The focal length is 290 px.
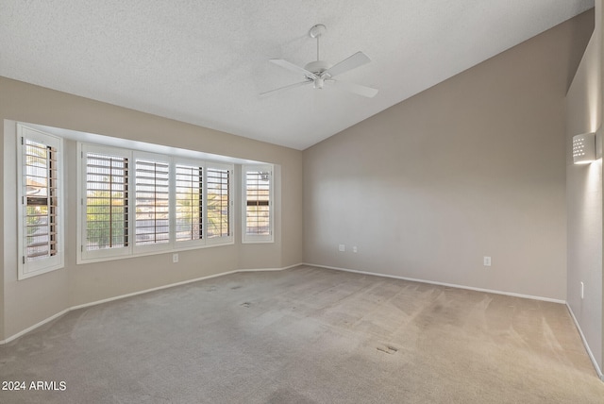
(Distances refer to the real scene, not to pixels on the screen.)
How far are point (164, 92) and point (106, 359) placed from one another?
286cm

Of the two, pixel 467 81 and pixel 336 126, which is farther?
pixel 336 126

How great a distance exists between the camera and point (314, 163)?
622 cm

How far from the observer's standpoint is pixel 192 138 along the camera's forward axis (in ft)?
14.5

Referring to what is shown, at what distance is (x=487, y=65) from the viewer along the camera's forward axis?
4.35m

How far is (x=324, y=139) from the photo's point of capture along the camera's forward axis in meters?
6.04

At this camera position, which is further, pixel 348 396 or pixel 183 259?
pixel 183 259

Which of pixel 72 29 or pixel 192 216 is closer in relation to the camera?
pixel 72 29

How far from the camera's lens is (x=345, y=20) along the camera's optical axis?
297cm

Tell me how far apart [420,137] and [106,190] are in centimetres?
488

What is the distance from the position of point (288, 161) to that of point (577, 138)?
4.45m

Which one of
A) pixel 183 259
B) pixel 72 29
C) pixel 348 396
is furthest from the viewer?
pixel 183 259

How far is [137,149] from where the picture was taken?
424cm

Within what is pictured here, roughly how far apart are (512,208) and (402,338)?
2732mm

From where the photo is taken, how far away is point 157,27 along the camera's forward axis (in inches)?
102

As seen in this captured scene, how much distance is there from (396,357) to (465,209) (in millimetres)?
2939

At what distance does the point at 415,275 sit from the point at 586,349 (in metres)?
2.42

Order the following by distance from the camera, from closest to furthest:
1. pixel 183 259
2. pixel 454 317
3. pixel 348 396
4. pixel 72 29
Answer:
1. pixel 348 396
2. pixel 72 29
3. pixel 454 317
4. pixel 183 259

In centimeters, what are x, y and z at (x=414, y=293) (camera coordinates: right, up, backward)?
(167, -135, -428)

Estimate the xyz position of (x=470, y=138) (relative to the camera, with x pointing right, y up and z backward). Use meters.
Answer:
(2.61, 0.99, -4.48)

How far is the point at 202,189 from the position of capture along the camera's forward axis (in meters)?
5.14

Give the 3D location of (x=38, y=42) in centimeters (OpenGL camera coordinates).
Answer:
(-227, 137, -248)

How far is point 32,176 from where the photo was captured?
3.12 meters
